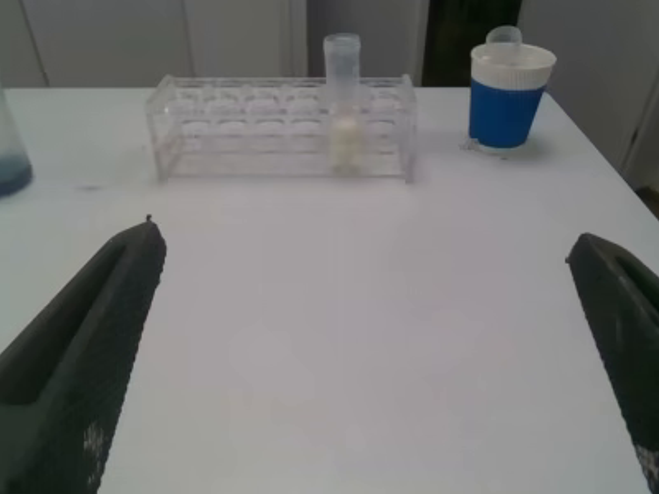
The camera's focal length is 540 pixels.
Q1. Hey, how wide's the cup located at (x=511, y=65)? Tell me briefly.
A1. The cup located at (x=511, y=65) is roughly 6.6 cm across.

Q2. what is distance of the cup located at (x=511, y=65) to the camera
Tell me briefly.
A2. Seen from the camera, the cup located at (x=511, y=65) lies at a depth of 50.1 cm.

